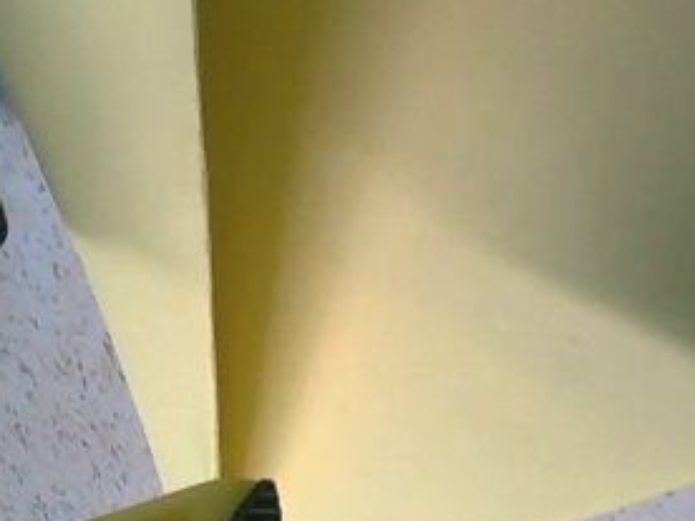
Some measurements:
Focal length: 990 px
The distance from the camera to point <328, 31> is 124 mm.
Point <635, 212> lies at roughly 98 mm from the camera.
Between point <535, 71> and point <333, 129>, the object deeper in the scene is point <333, 129>.
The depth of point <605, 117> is 97 mm.
